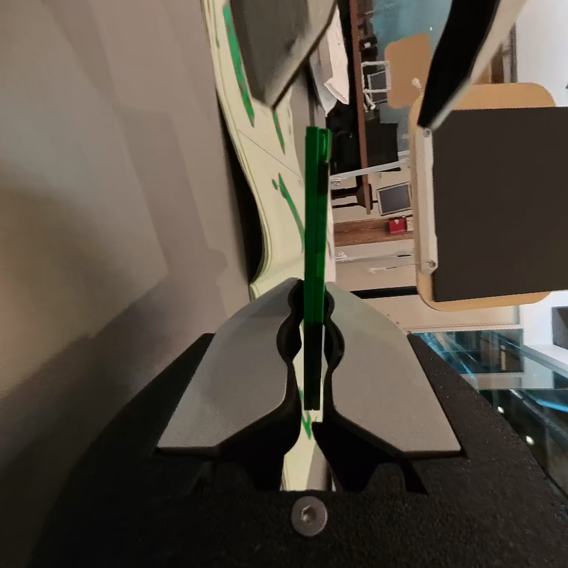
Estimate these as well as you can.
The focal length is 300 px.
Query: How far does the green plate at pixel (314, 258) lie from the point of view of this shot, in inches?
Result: 3.5 in
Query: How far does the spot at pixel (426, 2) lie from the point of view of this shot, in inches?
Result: 144.4 in
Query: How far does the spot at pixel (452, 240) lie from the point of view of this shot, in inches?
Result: 17.6 in
